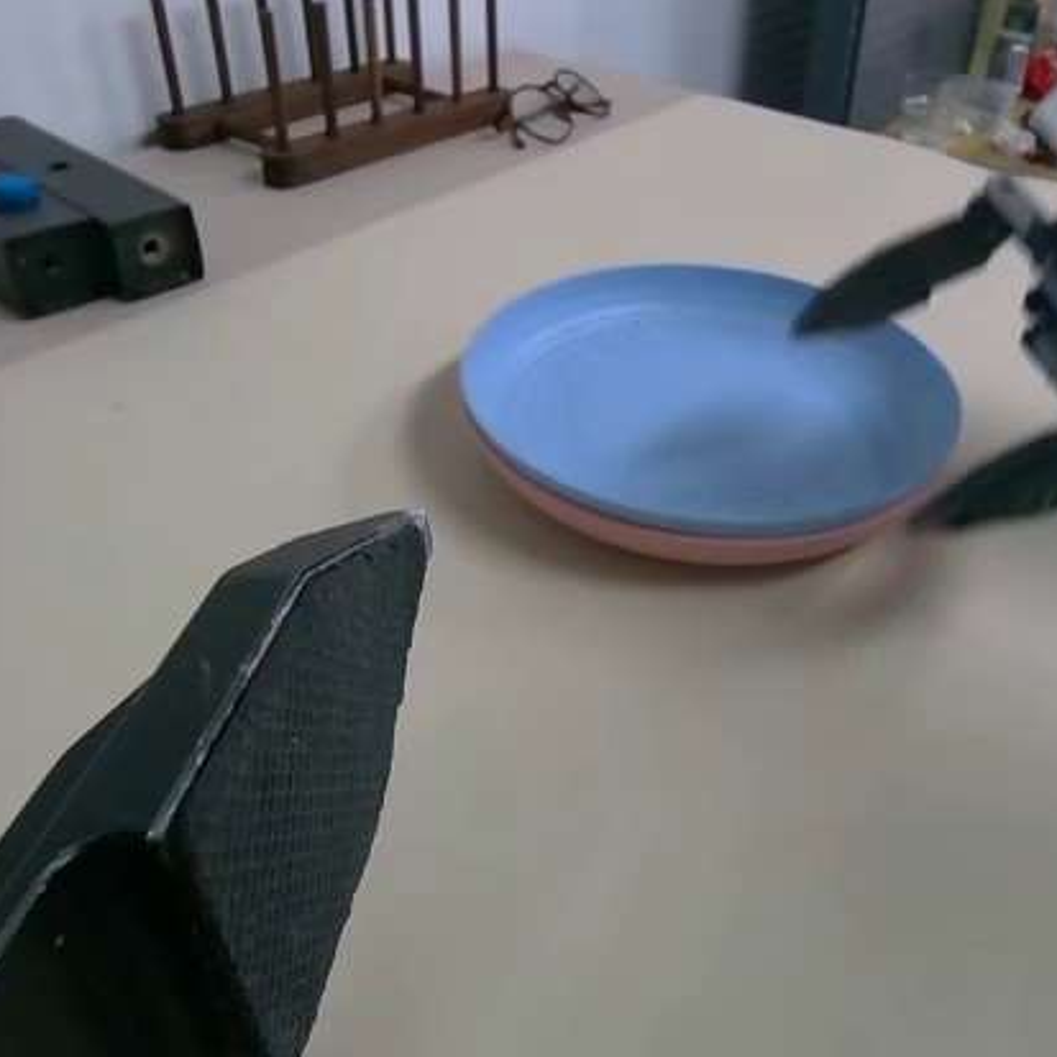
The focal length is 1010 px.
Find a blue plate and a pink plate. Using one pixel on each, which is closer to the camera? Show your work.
Blue plate: at (656, 392), depth ≈ 41.2 cm
Pink plate: at (707, 551), depth ≈ 31.8 cm
Depths: 31.8 < 41.2
Answer: pink plate
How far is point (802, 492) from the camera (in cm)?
36.4
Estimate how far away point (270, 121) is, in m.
0.674
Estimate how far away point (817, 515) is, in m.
0.321
